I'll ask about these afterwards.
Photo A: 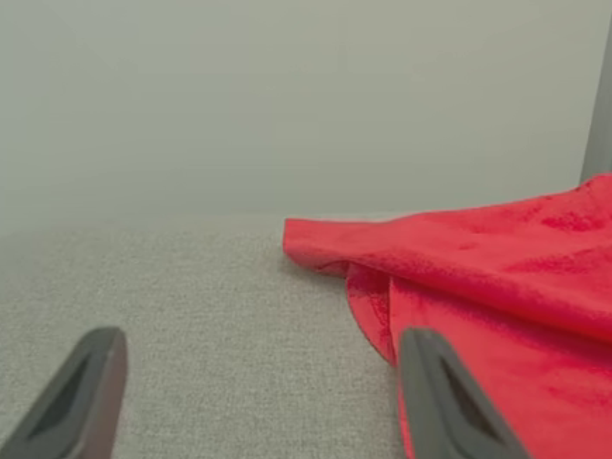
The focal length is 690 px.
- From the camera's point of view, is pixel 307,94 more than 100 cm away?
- No.
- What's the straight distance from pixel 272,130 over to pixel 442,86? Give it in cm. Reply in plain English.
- Measured in 3D, the distance from pixel 272,130 to pixel 442,86 is 19.1 cm.
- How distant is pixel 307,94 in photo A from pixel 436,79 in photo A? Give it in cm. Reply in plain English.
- Pixel 436,79 in photo A and pixel 307,94 in photo A sit about 14.0 cm from each other.
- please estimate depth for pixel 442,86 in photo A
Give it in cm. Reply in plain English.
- The photo places pixel 442,86 in photo A at a depth of 79.1 cm.
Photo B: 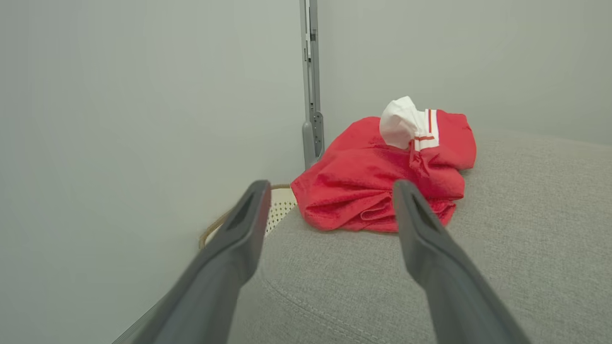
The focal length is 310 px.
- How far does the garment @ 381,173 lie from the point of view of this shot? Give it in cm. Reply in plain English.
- From the lens, the garment @ 381,173 is about 34.2 cm away.
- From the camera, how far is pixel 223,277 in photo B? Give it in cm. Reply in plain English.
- The depth at pixel 223,277 in photo B is 7.2 cm.
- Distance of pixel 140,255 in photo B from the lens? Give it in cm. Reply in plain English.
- In camera coordinates, pixel 140,255 in photo B has a depth of 55.2 cm.
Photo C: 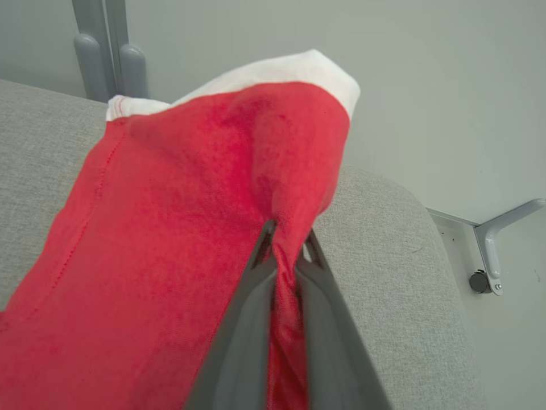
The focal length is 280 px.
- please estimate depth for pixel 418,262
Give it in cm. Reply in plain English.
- From the look of it, pixel 418,262 is 28.8 cm from the camera.
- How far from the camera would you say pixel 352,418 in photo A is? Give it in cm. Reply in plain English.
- Along the camera's viewing axis, pixel 352,418 in photo A is 29.8 cm out.
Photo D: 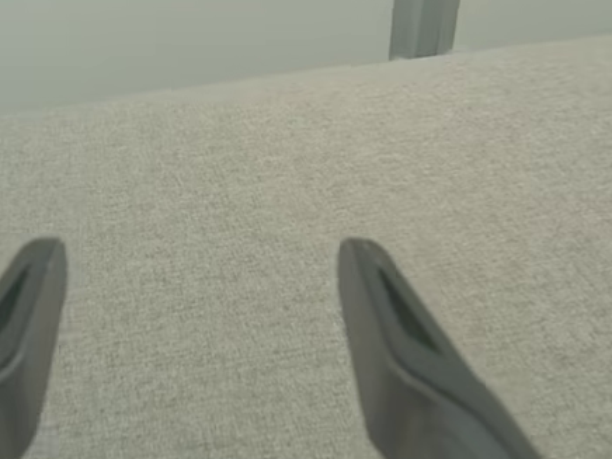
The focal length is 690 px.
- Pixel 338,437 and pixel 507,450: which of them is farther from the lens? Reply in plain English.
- In terms of distance to the camera, between pixel 338,437 and pixel 507,450 the larger belongs to pixel 338,437.
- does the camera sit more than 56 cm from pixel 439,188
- No.
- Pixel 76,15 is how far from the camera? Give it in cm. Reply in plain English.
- The range from the camera to pixel 76,15 is 62.1 cm.
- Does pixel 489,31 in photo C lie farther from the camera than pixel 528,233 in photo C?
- No.
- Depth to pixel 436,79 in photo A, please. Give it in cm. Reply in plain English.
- From the look of it, pixel 436,79 in photo A is 78.8 cm from the camera.
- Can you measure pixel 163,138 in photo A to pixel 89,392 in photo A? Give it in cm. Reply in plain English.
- distance from pixel 163,138 in photo A to pixel 89,392 in photo A is roughly 74.0 cm
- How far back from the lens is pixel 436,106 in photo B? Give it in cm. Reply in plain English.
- The distance from the camera to pixel 436,106 in photo B is 86.6 cm.
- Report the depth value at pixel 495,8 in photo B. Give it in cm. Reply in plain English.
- The distance from the camera to pixel 495,8 in photo B is 69.7 cm.
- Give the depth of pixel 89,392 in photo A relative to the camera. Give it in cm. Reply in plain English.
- From where the picture was taken, pixel 89,392 in photo A is about 8.5 cm away.
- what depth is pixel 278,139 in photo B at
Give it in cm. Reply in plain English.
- The camera sees pixel 278,139 in photo B at a depth of 86.1 cm.
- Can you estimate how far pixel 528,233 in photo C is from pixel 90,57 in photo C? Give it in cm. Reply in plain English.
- The straight-line distance between pixel 90,57 in photo C and pixel 528,233 in photo C is 118.8 cm.
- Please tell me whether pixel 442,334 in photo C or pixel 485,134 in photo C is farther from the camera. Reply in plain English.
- As for pixel 442,334 in photo C and pixel 485,134 in photo C, the farther away is pixel 485,134 in photo C.
